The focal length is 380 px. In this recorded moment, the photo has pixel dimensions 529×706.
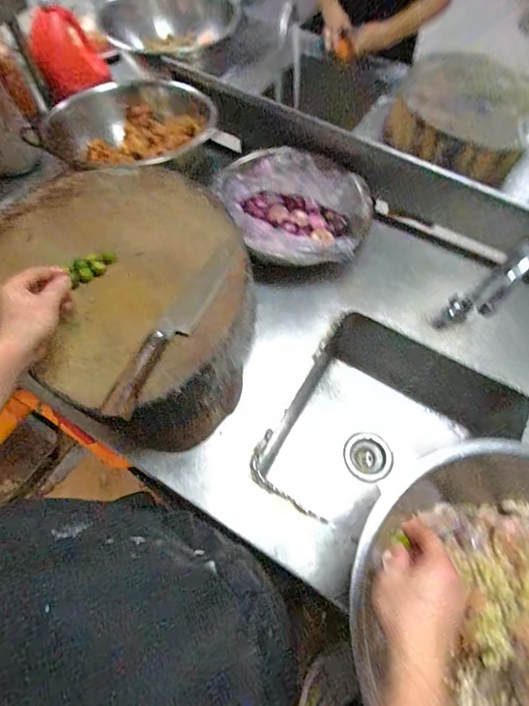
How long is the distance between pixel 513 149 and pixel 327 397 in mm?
737

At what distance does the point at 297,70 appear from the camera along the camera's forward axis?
1.146 meters

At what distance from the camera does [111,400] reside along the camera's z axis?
1.581 ft

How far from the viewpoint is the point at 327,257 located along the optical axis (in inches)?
31.14

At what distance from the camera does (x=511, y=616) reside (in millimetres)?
516

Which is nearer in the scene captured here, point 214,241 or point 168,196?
point 214,241

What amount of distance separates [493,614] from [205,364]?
520mm

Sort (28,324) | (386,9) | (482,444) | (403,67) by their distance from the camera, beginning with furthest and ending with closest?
1. (403,67)
2. (386,9)
3. (482,444)
4. (28,324)

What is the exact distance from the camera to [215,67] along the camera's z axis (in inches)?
41.00

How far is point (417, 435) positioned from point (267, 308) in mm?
474

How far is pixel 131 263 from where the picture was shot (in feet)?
2.060

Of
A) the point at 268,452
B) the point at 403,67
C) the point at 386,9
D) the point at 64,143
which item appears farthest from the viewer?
the point at 403,67

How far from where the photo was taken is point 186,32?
1.148 metres

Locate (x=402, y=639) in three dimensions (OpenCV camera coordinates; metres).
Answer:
(0.118, 0.245, 0.322)

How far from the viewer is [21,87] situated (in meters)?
1.032

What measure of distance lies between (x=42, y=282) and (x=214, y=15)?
1.147 meters

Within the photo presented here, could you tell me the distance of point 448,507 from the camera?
602 mm

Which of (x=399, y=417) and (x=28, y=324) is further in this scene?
(x=399, y=417)

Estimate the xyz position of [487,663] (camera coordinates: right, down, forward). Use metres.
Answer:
(0.284, 0.395, 0.478)

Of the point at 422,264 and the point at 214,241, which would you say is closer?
the point at 214,241

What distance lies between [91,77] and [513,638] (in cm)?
144.8

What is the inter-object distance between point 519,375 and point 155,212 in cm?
83.8

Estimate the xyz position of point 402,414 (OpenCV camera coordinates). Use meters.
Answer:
(0.346, 0.153, 0.940)
